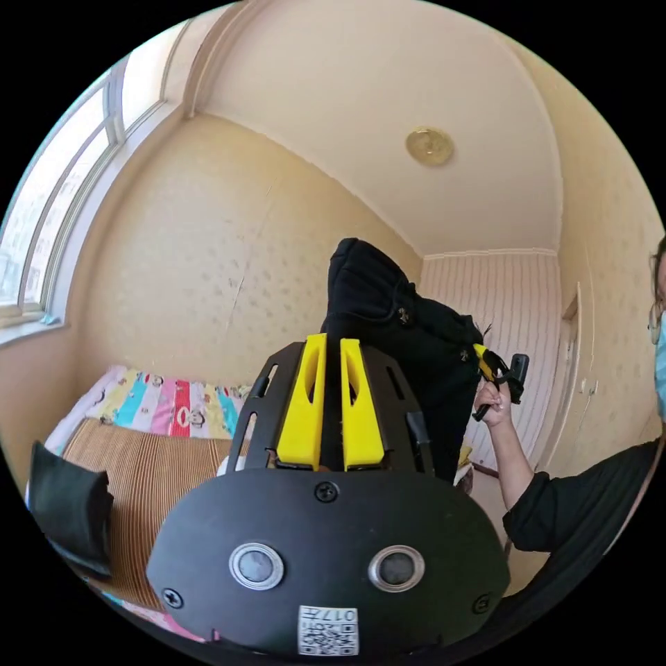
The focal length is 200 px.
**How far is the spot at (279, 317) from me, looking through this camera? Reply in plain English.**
The camera is separated from the spot at (279, 317) by 176.2 centimetres.

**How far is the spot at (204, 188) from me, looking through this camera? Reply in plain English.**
The camera is separated from the spot at (204, 188) by 118.4 centimetres.

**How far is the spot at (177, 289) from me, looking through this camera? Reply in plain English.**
The camera is separated from the spot at (177, 289) by 120.7 centimetres.

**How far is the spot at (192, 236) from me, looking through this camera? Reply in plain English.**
The camera is separated from the spot at (192, 236) by 122.1 centimetres.

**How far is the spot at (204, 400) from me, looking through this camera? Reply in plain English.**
The camera is separated from the spot at (204, 400) by 112.7 centimetres.

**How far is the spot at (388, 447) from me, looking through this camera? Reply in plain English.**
The camera is separated from the spot at (388, 447) by 6.4 centimetres.

